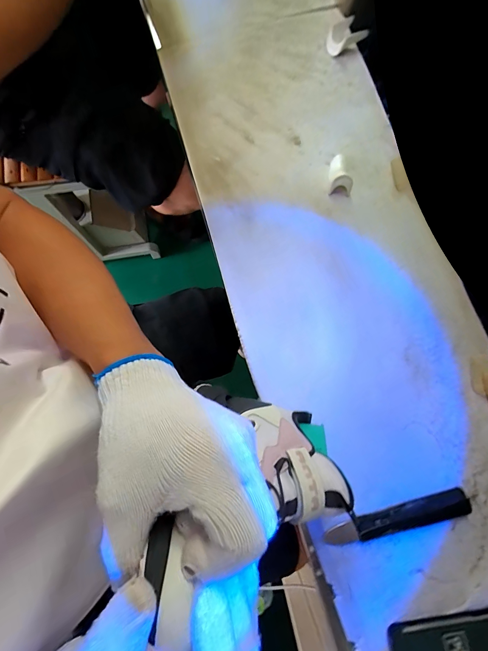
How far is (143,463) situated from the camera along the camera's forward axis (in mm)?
187

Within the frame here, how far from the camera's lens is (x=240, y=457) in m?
0.188

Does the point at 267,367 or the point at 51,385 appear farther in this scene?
the point at 267,367

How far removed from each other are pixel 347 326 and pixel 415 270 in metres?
0.121

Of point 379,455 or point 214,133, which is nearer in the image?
point 379,455

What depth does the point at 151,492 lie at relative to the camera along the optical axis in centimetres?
18.3

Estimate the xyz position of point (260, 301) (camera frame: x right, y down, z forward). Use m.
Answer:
(0.021, -0.032, 0.409)

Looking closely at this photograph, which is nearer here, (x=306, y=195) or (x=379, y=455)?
(x=379, y=455)

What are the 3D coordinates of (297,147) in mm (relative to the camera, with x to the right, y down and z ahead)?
(76, -255, 450)

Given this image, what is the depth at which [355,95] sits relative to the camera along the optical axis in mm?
465

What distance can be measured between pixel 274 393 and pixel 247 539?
0.234 m

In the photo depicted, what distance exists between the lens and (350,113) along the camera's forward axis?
0.459 metres

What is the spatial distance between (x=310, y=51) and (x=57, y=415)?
0.601 metres

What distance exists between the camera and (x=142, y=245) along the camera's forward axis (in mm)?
1130

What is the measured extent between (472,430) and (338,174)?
365mm

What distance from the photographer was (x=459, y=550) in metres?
0.357

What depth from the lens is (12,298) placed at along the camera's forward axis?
23.8 centimetres

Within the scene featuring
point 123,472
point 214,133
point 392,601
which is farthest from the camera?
point 214,133

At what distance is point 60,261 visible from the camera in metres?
0.271

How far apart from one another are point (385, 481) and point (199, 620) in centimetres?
28.0

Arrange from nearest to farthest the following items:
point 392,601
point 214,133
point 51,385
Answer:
point 51,385 < point 392,601 < point 214,133

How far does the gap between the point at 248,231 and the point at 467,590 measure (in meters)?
0.490

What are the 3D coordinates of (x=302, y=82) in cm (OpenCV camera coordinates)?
(9.0, -37.3, 48.1)
